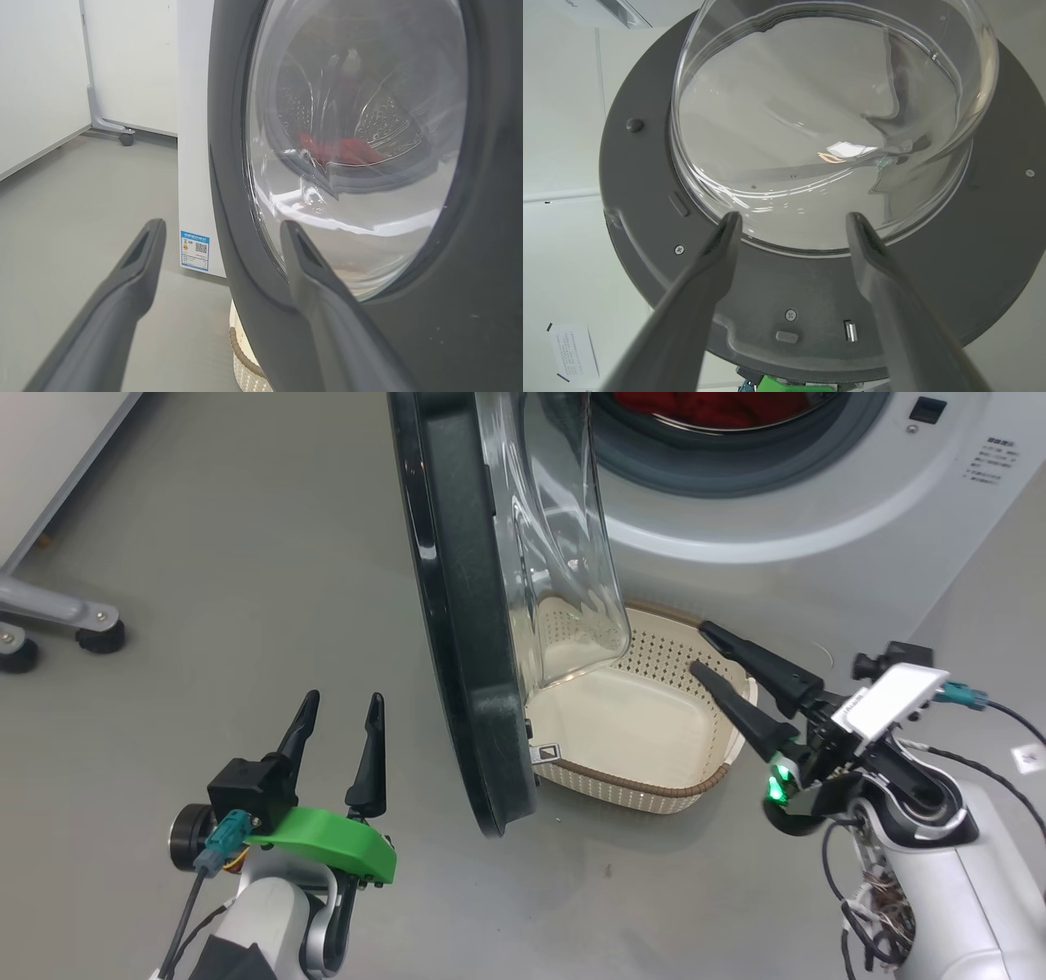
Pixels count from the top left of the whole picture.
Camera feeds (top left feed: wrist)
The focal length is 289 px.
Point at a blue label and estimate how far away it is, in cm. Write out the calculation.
Position in the image: (195, 251)
Endpoints: (181, 251), (209, 251)
Size in the image = 209 - 181 = 28 px
Actual size: about 6.1 cm
Distance from the camera = focal length * actual size / size in the image = 289 * 6.1 / 28 = 63.0 cm
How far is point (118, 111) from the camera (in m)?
1.15
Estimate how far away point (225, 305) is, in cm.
59.2
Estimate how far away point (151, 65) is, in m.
1.00
